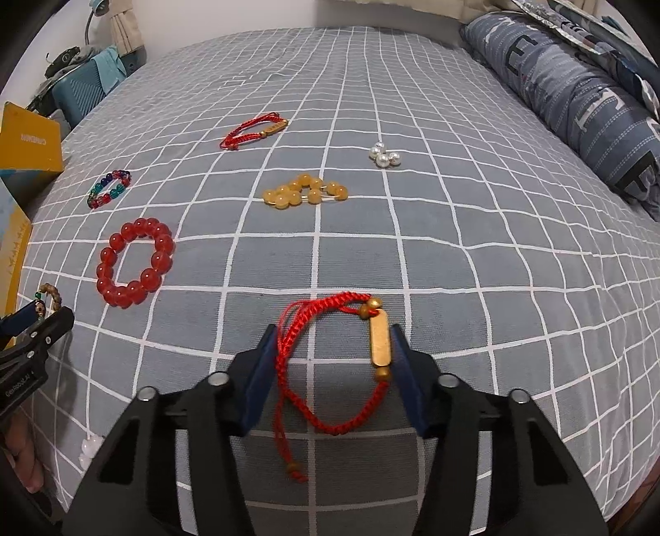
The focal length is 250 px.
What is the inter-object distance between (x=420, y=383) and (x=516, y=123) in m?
0.530

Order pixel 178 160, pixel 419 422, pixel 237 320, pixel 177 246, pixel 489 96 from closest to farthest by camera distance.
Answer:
pixel 419 422 < pixel 237 320 < pixel 177 246 < pixel 178 160 < pixel 489 96

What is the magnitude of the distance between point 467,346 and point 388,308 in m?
0.049

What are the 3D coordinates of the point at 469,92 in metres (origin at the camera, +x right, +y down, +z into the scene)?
(0.301, -0.401, 0.418)

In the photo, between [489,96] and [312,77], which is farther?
[489,96]

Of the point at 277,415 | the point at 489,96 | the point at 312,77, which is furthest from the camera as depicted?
the point at 489,96

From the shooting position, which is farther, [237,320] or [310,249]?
[310,249]

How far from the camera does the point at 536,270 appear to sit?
0.484 ft

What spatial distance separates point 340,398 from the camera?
0.105 metres

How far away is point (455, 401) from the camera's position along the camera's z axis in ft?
0.209

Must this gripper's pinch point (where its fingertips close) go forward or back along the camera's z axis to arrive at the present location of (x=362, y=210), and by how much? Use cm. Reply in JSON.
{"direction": "forward", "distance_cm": 3.7}

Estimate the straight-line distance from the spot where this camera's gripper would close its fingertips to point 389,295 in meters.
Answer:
0.035

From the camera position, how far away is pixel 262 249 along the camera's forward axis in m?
0.146

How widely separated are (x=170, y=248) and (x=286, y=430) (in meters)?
0.131

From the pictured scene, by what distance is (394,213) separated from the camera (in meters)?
0.166

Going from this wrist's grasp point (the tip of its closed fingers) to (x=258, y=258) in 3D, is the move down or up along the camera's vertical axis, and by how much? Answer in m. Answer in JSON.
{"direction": "up", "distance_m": 0.042}

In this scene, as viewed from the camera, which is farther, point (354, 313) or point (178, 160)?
point (178, 160)

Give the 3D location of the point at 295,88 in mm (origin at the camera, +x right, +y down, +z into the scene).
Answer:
(-69, -301, 341)

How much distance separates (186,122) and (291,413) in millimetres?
376

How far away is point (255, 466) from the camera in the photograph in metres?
0.084

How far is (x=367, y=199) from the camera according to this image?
6.80 inches

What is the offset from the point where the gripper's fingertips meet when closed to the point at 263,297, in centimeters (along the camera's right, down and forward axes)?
(-4.0, -2.2, 0.1)

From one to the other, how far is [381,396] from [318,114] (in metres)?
0.294

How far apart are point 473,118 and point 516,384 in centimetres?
39.1

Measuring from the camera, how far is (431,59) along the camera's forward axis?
21.14 inches

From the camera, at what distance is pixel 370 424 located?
99 millimetres

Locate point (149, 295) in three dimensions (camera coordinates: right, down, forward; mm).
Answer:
(-118, 16, 127)
